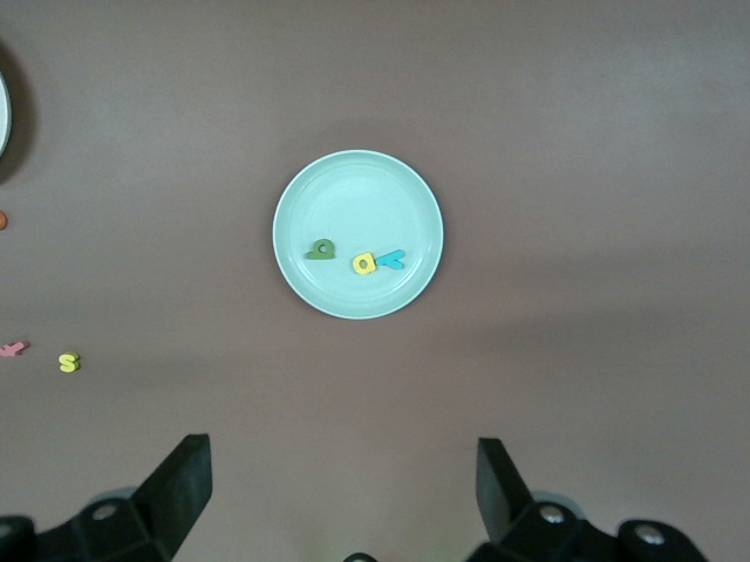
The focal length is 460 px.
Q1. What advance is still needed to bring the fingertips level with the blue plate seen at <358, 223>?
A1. approximately 395 mm

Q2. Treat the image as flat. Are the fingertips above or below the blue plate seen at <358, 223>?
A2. below

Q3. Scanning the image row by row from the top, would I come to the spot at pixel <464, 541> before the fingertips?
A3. no

